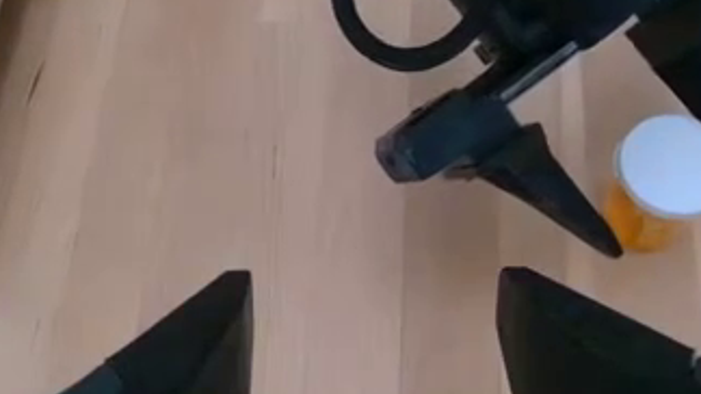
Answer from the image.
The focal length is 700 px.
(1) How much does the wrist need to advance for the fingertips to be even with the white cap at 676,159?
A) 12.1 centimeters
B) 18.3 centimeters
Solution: B) 18.3 centimeters
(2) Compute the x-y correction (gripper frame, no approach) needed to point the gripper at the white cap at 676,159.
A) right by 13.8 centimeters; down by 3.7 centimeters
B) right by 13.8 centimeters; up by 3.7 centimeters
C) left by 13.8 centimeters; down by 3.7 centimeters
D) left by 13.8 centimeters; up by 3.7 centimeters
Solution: A) right by 13.8 centimeters; down by 3.7 centimeters
